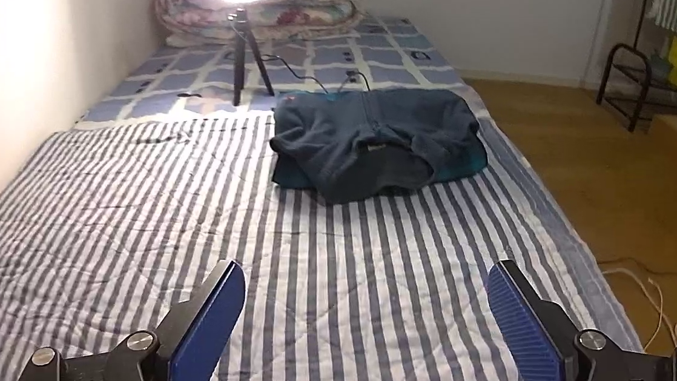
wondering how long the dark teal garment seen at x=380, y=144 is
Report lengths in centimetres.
30.5

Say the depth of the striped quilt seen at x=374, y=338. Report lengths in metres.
0.329

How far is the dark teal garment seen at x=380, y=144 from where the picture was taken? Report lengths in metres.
0.496

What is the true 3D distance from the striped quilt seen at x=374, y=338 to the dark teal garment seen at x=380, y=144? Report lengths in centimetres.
25.5

